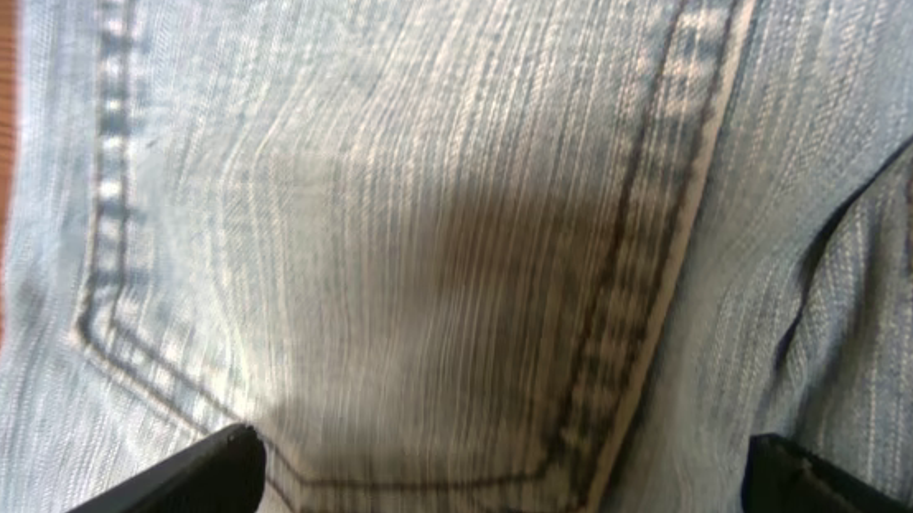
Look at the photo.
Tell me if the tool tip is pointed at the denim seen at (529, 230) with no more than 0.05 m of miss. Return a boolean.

True

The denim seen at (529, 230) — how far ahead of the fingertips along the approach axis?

Around 0.041 m.

